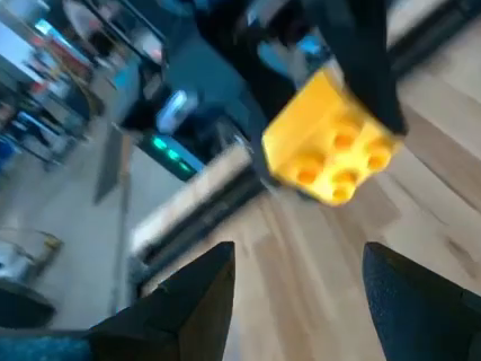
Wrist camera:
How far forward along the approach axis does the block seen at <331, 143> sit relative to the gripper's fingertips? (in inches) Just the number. 0.6
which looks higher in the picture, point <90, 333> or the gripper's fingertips The gripper's fingertips
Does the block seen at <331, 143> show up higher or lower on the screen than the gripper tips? Higher
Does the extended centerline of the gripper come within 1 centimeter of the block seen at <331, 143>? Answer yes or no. No
